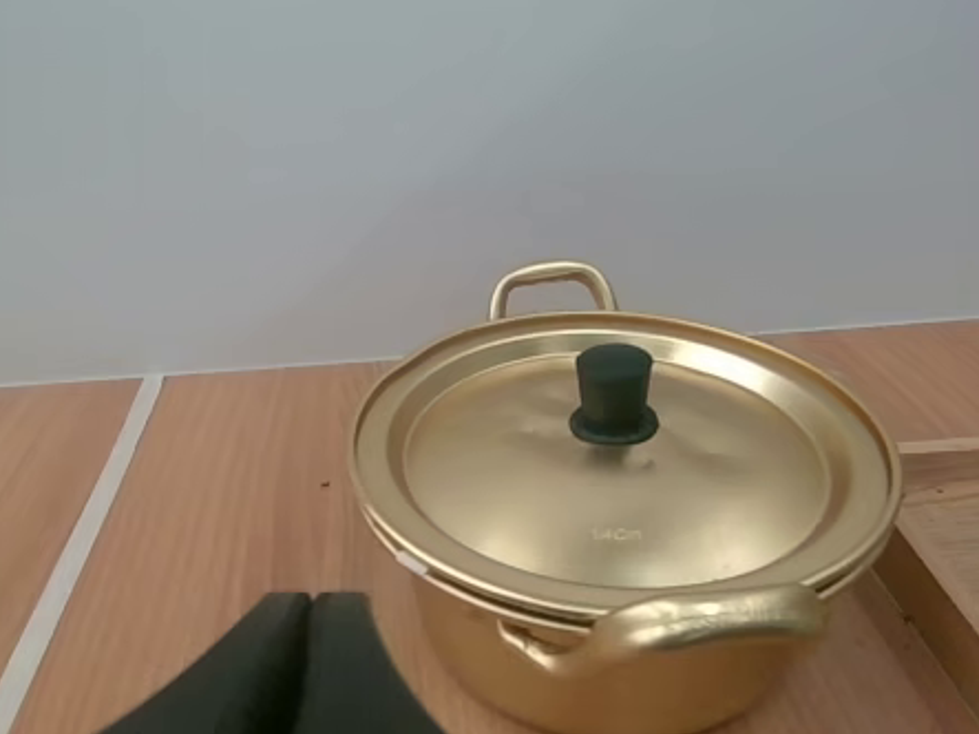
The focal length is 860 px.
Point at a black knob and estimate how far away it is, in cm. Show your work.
Position in the image: (613, 394)
Opposite edges: (614, 343), (614, 445)
Size in the image = 445 − 343 = 102 px
Actual size ≈ 3.2 cm
Distance = focal length × actual size / size in the image = 860 × 3.2 / 102 = 27.0 cm
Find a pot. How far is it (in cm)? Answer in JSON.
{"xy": [633, 551], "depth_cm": 23.2}
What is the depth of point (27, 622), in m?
0.325
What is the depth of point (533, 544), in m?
0.240
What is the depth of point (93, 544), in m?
0.363
